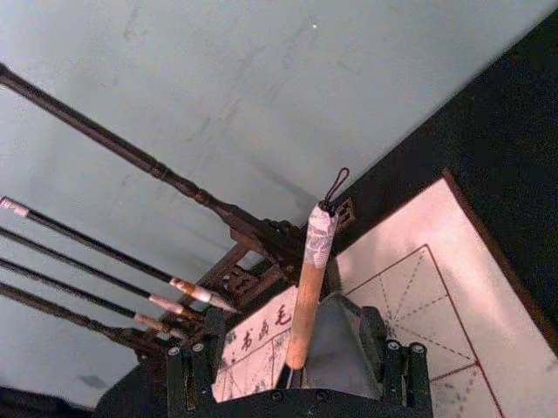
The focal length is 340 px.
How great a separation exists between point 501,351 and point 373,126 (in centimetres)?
25.4

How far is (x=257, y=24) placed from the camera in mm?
315

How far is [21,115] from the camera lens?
374mm

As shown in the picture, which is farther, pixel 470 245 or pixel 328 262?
pixel 328 262

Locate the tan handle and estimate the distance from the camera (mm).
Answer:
(305,296), 202 mm

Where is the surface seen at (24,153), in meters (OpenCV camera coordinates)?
(-0.301, -0.067, 0.406)

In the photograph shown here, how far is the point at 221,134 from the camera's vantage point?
389mm

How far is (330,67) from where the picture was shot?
0.340m

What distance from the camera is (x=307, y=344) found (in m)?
0.219

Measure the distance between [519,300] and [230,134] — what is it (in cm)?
30.5

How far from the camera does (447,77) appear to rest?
0.345m

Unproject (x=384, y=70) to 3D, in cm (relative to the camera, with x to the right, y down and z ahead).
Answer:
(10.8, -13.9, 34.3)

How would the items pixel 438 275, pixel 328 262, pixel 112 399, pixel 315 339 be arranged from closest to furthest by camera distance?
1. pixel 315 339
2. pixel 438 275
3. pixel 328 262
4. pixel 112 399

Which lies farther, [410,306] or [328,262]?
[328,262]

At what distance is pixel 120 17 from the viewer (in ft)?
1.019

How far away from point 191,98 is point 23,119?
0.192m

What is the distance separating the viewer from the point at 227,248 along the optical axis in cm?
51.3

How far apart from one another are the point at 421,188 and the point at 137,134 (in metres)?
0.308
